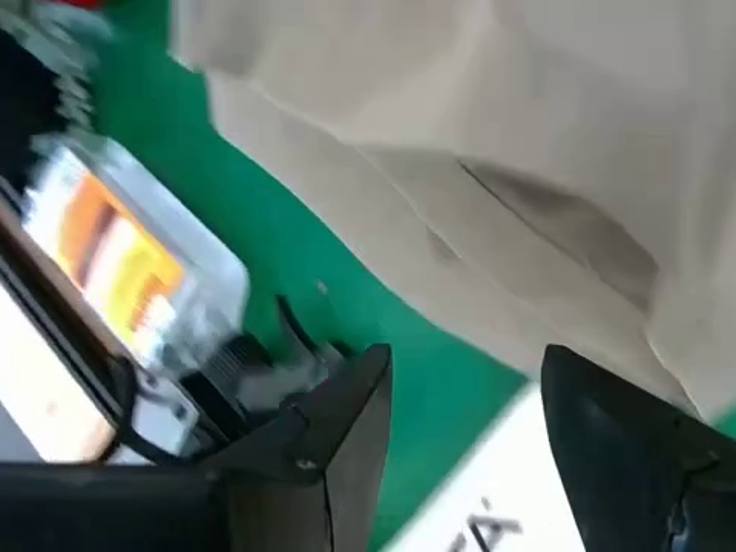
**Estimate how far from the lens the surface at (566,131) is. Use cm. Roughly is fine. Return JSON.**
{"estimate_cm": 20}

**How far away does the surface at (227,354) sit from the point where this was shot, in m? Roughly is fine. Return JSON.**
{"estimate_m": 0.28}

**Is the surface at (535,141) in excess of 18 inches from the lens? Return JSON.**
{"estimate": false}

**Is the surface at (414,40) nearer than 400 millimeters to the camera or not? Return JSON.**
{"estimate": true}

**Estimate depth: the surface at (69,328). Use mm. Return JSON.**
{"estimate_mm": 375}

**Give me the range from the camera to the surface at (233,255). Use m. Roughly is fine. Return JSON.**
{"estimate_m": 0.30}

